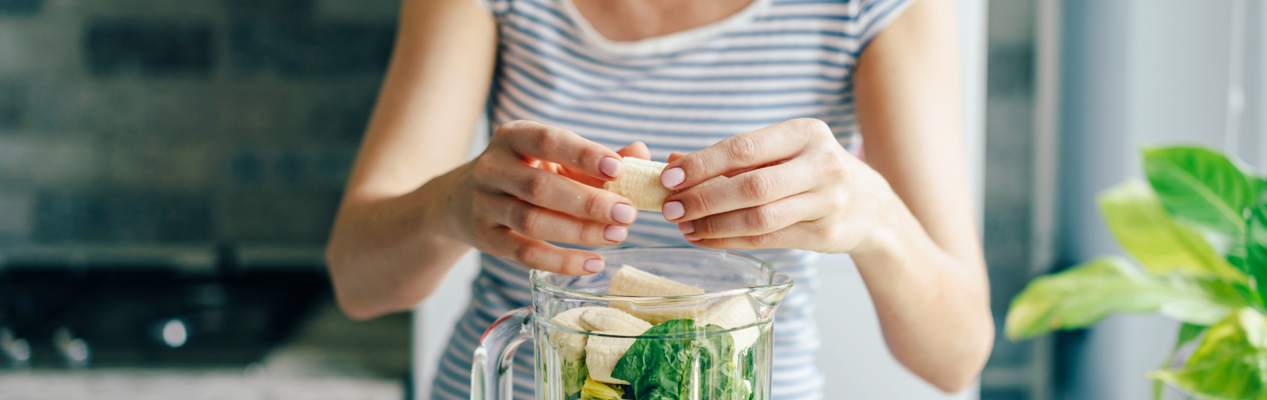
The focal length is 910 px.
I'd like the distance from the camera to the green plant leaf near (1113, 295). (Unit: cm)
40.5 cm.
